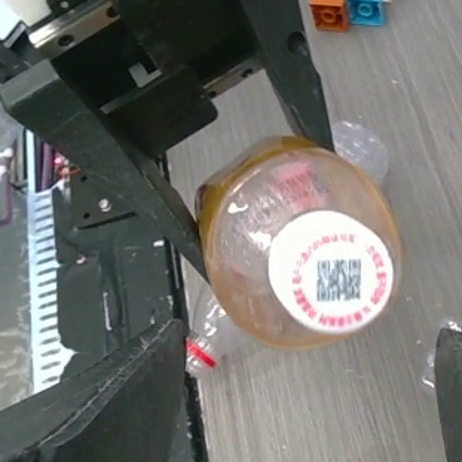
**Would the white bottle cap at (330, 263) be narrow enough to fit between fingers spread 2 inches apart?**
Yes.

**Would the white bottle cap at (330, 263) have to shift to the right or to the left to be centred horizontally in the shot?**
left

